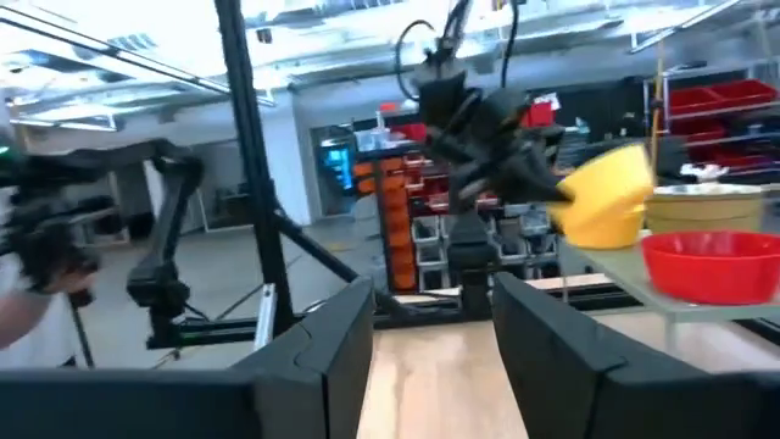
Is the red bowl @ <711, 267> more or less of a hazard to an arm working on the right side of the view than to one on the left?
More.
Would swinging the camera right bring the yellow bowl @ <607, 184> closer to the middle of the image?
Yes.
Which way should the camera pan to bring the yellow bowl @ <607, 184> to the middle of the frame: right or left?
Right.
